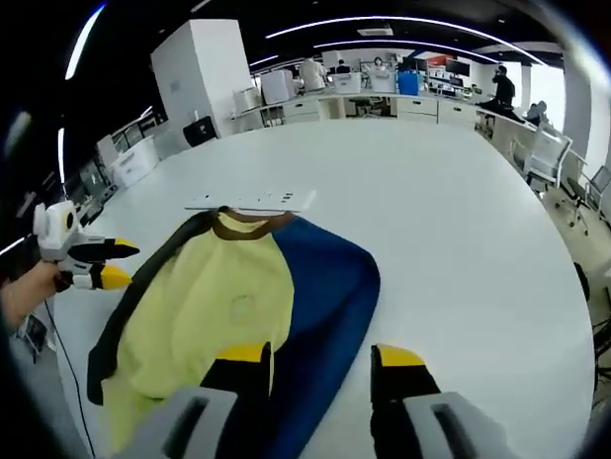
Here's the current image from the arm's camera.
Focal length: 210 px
**Question:** Which is farther away in this picture, pixel (237, 106) or pixel (361, 405)? Reply in plain English.
**Answer:** Comparing how far pixel (237, 106) and pixel (361, 405) are from the camera, the farther is pixel (237, 106).

**Question:** Pixel (471, 108) or pixel (255, 329), which one's closer? Reply in plain English.
**Answer:** Of pixel (255, 329) and pixel (471, 108), nearest the camera position is pixel (255, 329).

**Question:** Farther one, pixel (169, 118) or pixel (139, 238)? Reply in plain English.
**Answer:** Given pixel (169, 118) and pixel (139, 238), the farther one from the lens is pixel (169, 118).

**Question:** What's the depth of pixel (400, 305) in this frame? Give it in centimetres. Reply in plain English.
**Answer:** From the lens, pixel (400, 305) is about 16.0cm away.

